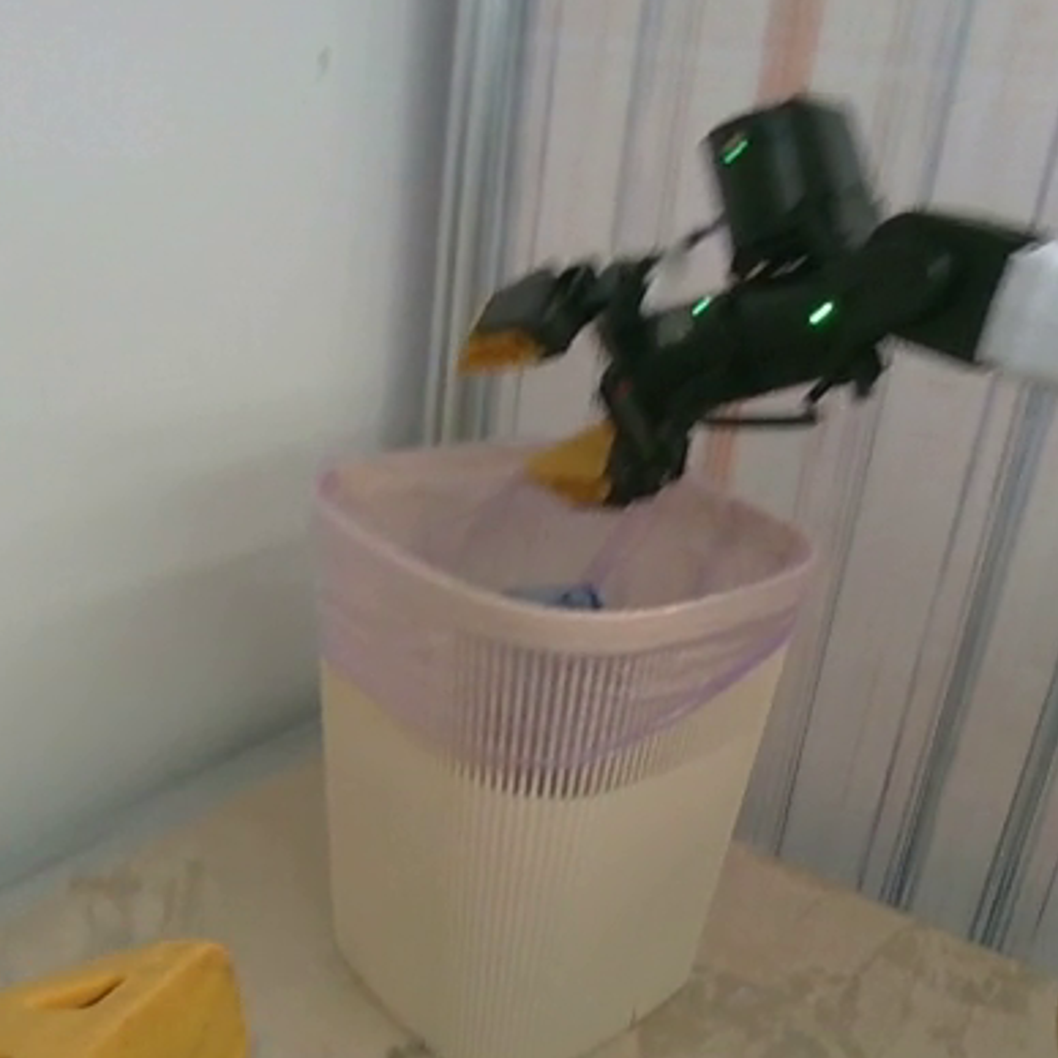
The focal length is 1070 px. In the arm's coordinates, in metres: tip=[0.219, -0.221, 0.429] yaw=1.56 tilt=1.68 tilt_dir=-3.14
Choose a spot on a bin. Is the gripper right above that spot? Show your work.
Bin: at (524, 868)
Where the gripper would land: below the image
Gap right in the image ~ -0.026 m
Gap up in the image ~ 0.368 m
Image right, in the arm's axes = (cos(yaw), sin(yaw)) = (cos(1.56), sin(1.56)) = (0.011, 1.000)
Image up, in the arm's axes = (-sin(yaw), cos(yaw)) = (-1.000, 0.011)
Move = gap right * image right + gap up * image up = -0.026 * (0.011, 1.000) + 0.368 * (-1.000, 0.011) = (-0.368, -0.022) m
New position = tip + move = (0.219, -0.221) + (-0.368, -0.022) = (-0.149, -0.243) m
Length of the move = sqrt((-0.368)**2 + (-0.022)**2) = 0.369 m
Lined up (within 0.02 m)? 0.369 >= 0.02, so no
